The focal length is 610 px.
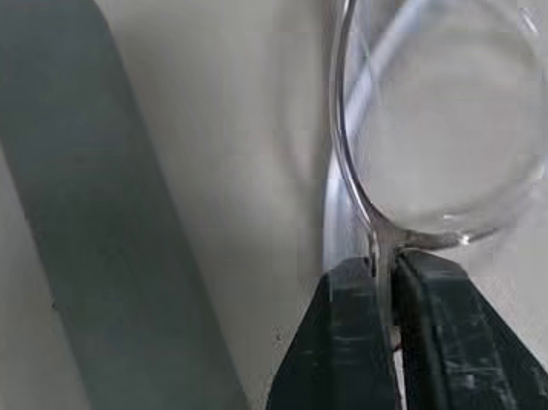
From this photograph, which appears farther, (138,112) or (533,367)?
(138,112)

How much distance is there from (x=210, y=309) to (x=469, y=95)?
67mm

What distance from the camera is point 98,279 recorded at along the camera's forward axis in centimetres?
11.1

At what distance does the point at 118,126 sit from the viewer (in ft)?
0.389

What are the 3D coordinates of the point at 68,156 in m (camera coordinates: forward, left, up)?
(0.115, 0.038, 0.009)

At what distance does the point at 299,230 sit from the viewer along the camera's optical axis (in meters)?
0.123

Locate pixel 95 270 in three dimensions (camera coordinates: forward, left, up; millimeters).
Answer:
(111, 32, -12)

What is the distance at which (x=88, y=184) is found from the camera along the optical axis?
11.4 cm

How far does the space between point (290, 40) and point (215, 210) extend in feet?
0.127

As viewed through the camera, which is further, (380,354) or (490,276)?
(490,276)

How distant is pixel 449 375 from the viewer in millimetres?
66

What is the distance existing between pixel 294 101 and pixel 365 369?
0.232 feet

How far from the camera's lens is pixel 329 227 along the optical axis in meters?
0.122

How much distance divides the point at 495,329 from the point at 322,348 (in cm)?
2.2

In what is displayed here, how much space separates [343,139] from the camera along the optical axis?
121 mm

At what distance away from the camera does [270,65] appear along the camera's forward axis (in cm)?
12.7

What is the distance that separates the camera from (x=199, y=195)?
12.8 cm

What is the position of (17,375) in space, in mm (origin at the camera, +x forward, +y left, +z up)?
(133, 55, -37)

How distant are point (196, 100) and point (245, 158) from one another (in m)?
0.016

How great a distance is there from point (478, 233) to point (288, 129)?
44 mm
